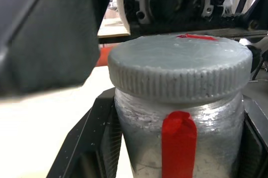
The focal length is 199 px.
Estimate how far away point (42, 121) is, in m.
0.411
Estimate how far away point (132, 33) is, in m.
0.116
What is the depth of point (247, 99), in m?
0.077
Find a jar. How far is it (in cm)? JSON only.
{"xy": [178, 159], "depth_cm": 6.1}
